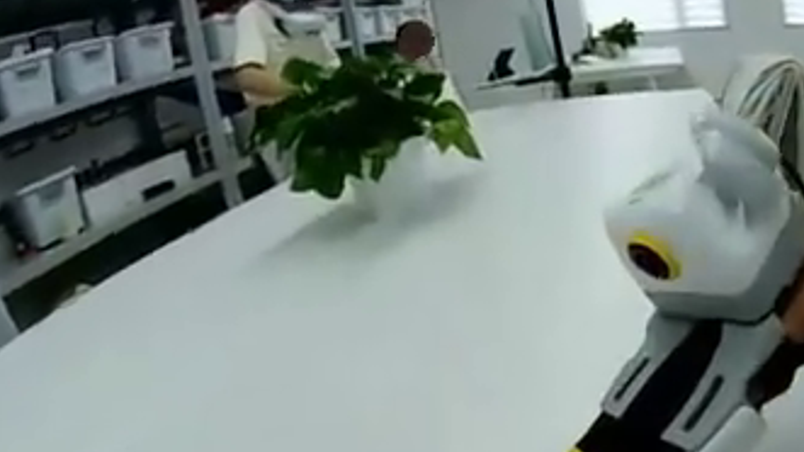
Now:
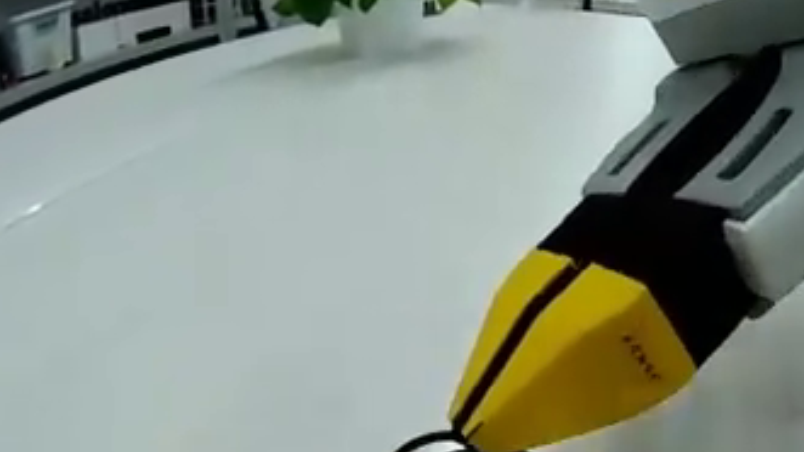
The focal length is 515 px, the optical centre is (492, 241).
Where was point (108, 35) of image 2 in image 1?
[114, 195]
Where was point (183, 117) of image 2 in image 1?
[242, 319]
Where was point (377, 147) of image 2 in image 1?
[435, 341]
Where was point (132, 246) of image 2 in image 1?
out of view
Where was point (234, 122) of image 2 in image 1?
[295, 324]
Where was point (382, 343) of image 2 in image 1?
out of view
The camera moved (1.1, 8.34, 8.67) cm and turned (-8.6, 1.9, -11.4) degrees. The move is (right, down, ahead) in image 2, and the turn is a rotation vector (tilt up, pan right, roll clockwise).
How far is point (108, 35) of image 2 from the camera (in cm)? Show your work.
Match in image 1: (114, 195)
Lens distortion: too large to triangulate
Depth: about 168.9 cm
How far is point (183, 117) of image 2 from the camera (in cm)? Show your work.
Match in image 1: (242, 319)
Lens distortion: too large to triangulate
Depth: about 49.4 cm
